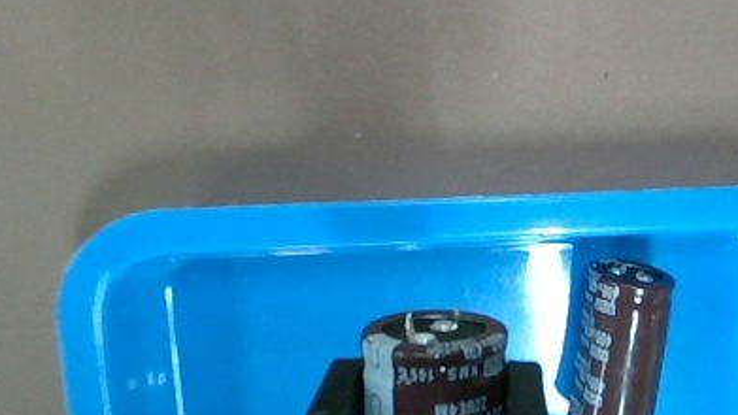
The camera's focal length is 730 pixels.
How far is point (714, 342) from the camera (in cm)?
27.6
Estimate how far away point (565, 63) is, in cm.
25.8
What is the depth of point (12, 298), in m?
0.259
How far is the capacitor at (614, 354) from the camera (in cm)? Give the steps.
Actual size ~ 2.9 cm
Edge pixels: (576, 349), (661, 362)
Size in the image = sqrt((661 - 576)**2 + (362 - 349)**2) = 86 px
Depth = focal length * actual size / size in the image = 730 * 2.9 / 86 = 24.6 cm
